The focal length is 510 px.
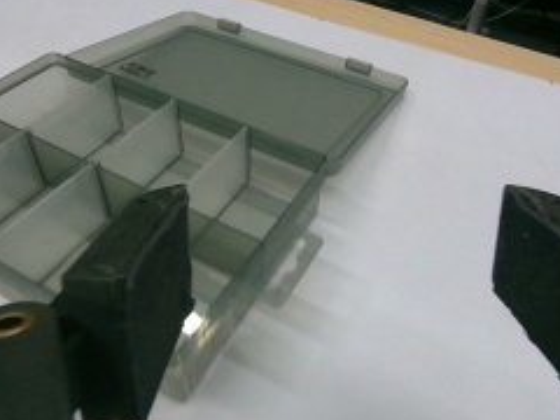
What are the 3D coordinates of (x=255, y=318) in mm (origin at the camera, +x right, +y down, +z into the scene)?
(-11, 51, 241)

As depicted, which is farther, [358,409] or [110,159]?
[110,159]

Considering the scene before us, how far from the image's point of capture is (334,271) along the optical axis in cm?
26.0

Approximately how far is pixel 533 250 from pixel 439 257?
0.192 metres

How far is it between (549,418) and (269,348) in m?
0.122

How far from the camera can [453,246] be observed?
27.3cm

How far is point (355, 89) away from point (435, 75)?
0.069 metres

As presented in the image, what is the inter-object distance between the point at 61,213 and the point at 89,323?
192 millimetres

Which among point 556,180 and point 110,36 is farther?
point 110,36

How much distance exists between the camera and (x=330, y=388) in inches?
8.60

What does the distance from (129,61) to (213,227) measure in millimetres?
218

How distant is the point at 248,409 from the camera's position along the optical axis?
212 millimetres

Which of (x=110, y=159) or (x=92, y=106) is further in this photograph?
(x=92, y=106)

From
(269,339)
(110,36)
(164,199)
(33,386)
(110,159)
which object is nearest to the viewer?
(33,386)

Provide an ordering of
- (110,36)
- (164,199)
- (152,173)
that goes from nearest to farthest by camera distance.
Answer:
(164,199)
(152,173)
(110,36)

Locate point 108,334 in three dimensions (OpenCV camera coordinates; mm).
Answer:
(-23, 16, 69)

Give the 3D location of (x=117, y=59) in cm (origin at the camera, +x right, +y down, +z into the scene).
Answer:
(-12.4, -11.6, 39.0)

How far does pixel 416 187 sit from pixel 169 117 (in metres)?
0.151

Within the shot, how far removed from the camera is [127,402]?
72 mm

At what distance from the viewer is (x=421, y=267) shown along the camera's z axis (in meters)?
0.263

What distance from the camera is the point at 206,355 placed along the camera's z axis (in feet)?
0.689

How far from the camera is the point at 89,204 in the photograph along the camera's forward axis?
258mm

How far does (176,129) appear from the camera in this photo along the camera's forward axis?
0.300m
